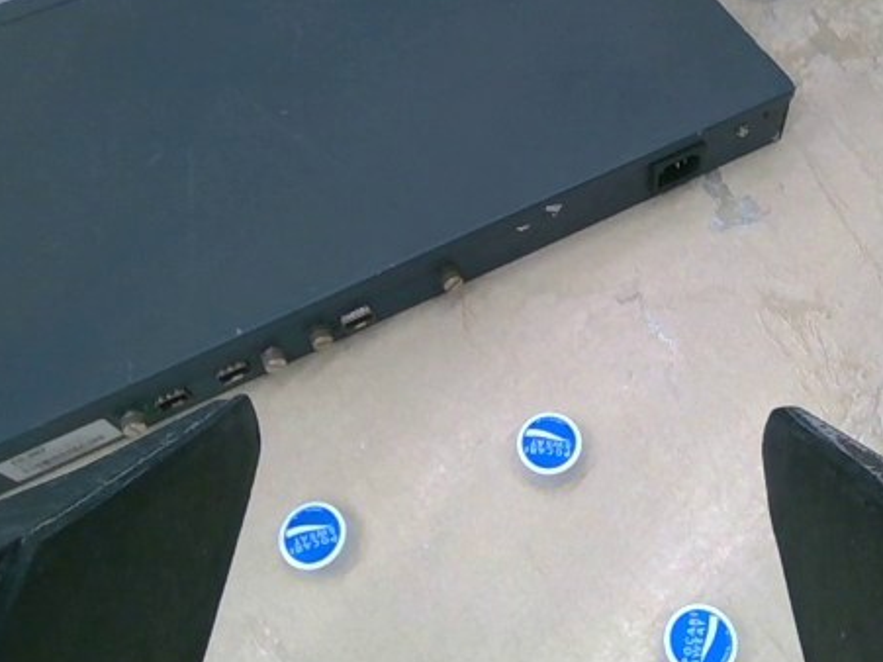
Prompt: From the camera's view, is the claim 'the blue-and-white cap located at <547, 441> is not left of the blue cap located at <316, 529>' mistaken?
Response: No

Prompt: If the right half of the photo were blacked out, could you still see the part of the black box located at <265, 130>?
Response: Yes

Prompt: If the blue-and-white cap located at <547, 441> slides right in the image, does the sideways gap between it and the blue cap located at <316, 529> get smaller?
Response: No

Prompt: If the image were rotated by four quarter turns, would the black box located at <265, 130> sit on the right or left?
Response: Left

